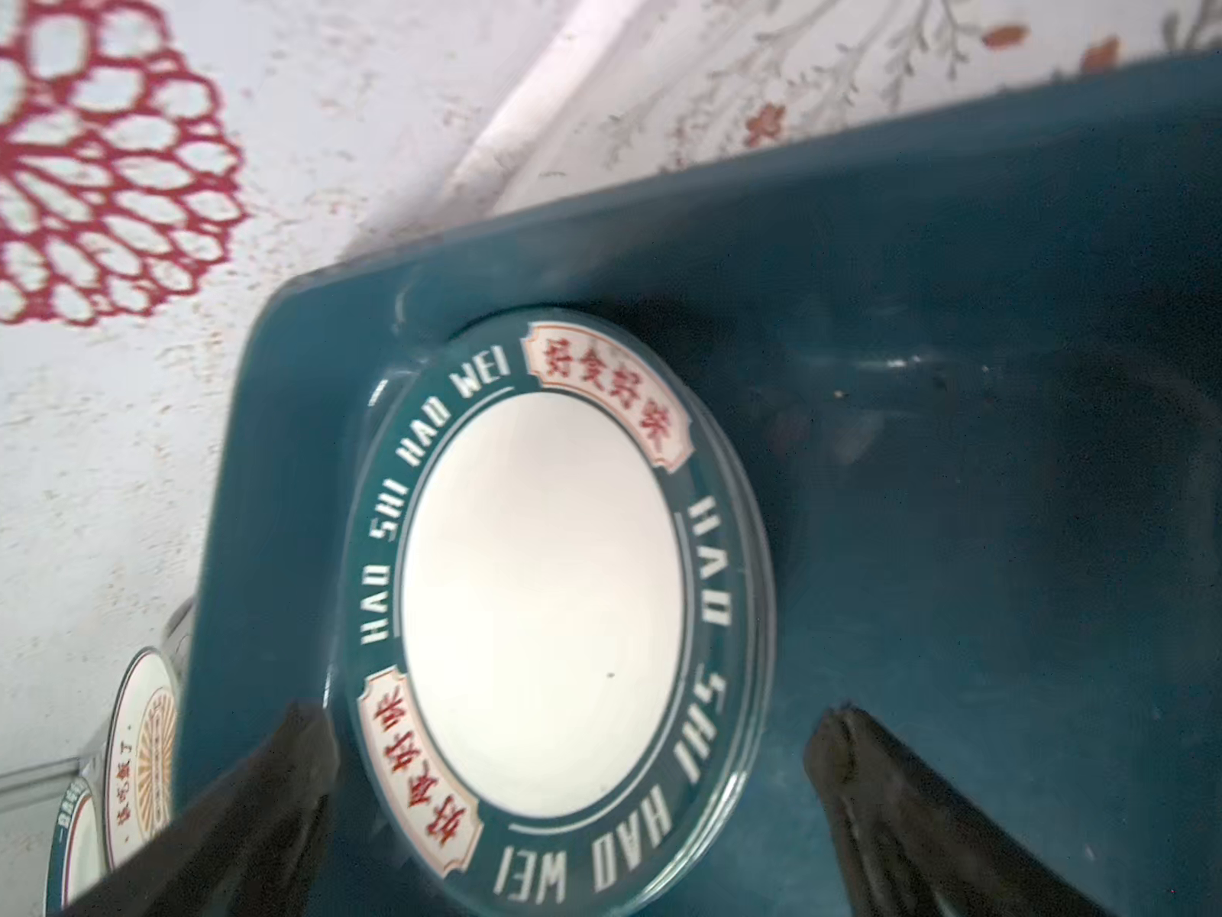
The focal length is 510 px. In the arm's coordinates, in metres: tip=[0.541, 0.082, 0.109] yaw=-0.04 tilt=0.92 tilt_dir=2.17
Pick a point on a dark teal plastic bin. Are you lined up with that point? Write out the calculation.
Dark teal plastic bin: pixel (984, 313)
Where the gripper would land if lowered vertically: (694, 690)
Offset right in the picture ≈ 0.071 m
Offset up in the picture ≈ 0.083 m
Picture right, in the arm's axes = (cos(yaw), sin(yaw)) = (cos(-0.04), sin(-0.04)) = (0.999, -0.040)
Picture up, in the arm's axes = (-sin(yaw), cos(yaw)) = (0.040, 0.999)
Move = offset right × picture right + offset up × picture up = 0.071 × (0.999, -0.040) + 0.083 × (0.040, 0.999) = (0.074, 0.080) m
New position = tip + move = (0.541, 0.082) + (0.074, 0.080) = (0.615, 0.162) m
Length of the move = √(0.074² + 0.080²) = 0.109 m
Lined up (within 0.02 m)? 0.109 ≥ 0.02, so no
